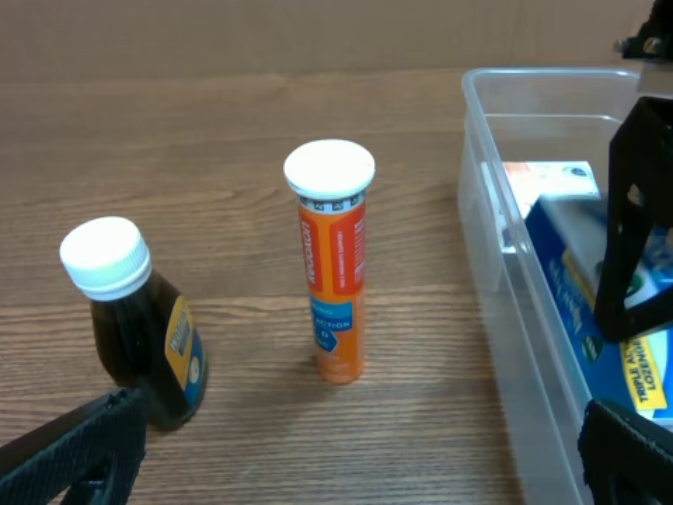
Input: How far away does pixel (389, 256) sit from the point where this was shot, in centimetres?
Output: Roughly 32.9 cm.
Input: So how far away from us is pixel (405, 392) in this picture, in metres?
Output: Roughly 0.250 m.
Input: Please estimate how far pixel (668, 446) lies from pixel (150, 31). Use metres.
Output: Roughly 0.614 m.
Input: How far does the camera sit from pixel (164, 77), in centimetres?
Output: Roughly 57.2 cm.
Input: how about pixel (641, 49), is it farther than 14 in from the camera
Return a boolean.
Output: False
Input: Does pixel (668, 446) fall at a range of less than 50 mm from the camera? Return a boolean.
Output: False
